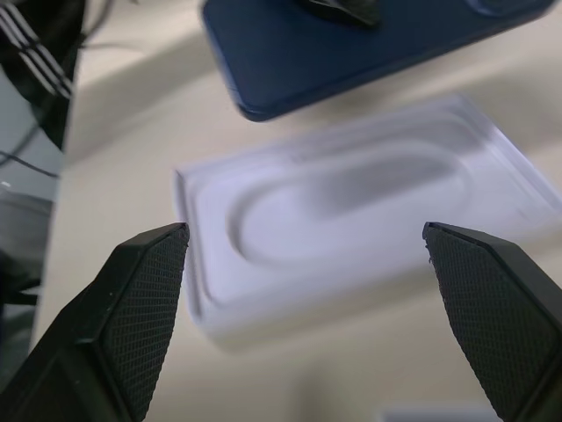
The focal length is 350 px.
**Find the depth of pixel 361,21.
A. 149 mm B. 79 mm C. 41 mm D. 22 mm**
A. 149 mm

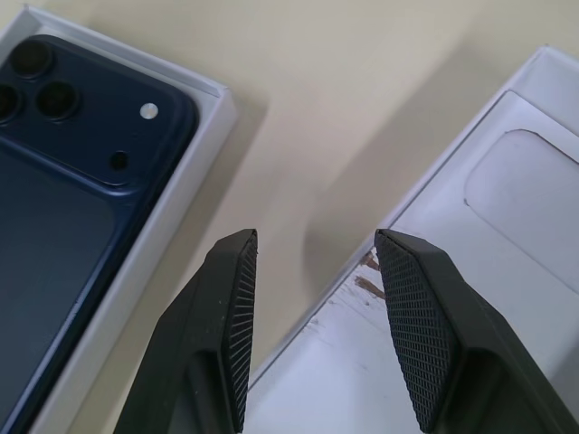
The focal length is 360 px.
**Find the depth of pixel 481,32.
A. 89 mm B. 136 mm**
B. 136 mm

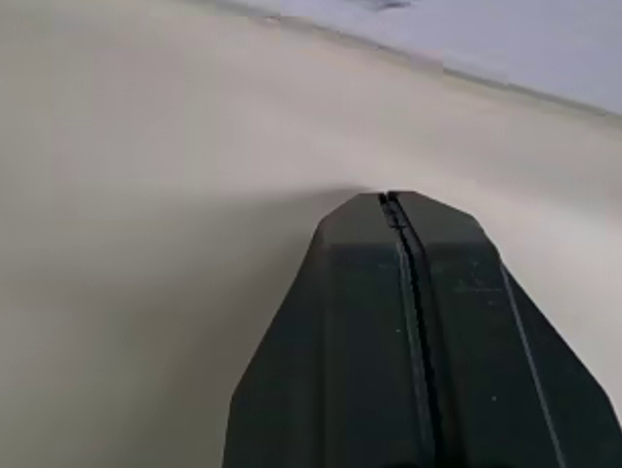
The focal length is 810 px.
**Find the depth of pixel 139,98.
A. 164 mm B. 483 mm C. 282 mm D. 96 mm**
D. 96 mm

